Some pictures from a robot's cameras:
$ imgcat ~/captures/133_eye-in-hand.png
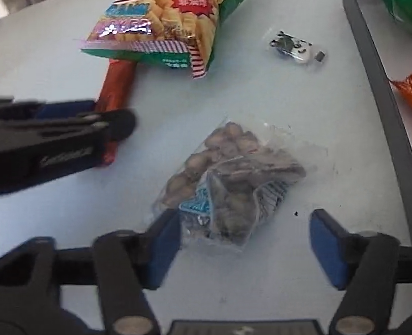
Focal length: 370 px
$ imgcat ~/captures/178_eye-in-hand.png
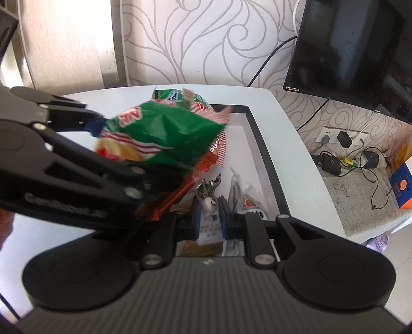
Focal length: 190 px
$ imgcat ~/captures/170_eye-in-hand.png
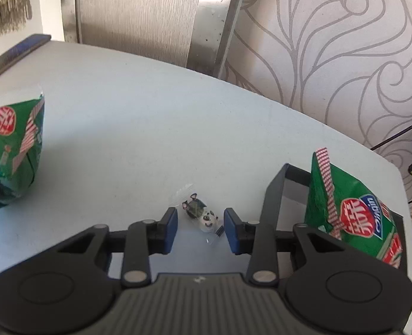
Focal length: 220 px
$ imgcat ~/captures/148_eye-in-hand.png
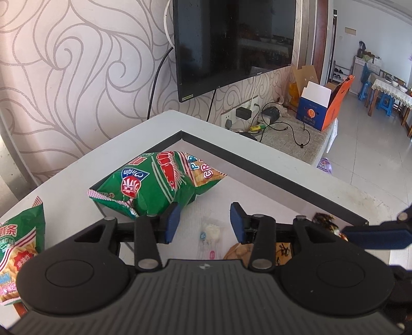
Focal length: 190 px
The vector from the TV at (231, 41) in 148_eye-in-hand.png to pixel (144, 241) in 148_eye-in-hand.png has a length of 66.2 centimeters.
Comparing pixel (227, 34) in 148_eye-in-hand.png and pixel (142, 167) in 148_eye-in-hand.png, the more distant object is pixel (227, 34) in 148_eye-in-hand.png.
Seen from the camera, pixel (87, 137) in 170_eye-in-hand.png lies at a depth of 20.2 centimeters.
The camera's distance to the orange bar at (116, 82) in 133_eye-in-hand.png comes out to 28.0 centimeters.
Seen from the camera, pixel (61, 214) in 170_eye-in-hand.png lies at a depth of 15.2 centimeters.
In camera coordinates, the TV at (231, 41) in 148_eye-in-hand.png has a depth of 55.7 centimeters.
